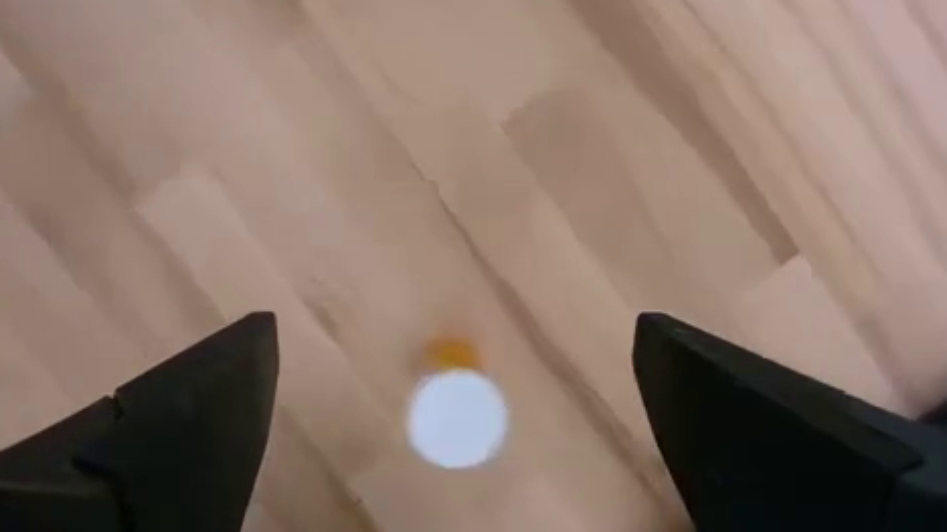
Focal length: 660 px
Input: In this picture, how far from the camera is the white cap?
Output: 0.293 m
Input: How wide is the white cap where the fingers would close on it?
Output: 0.043 m
